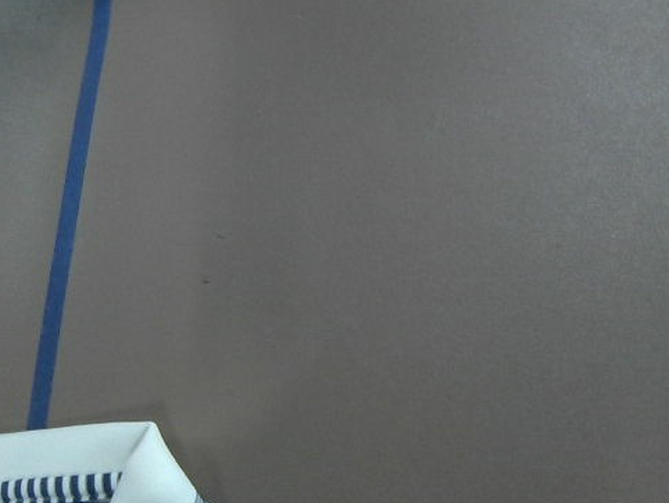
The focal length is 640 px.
### Give me the depth of the spot at (20,367).
0.297 metres.

### Tell me how far into the scene the spot at (249,464) sits, measured from the camera.
0.261 metres.

### Estimate the camera's range to the spot at (439,388).
0.252 metres.

### How far off is the spot at (226,403) from whoever took this picture?
0.270 metres.

### From this vantage point, how far off is the spot at (93,314)?
0.296 metres.

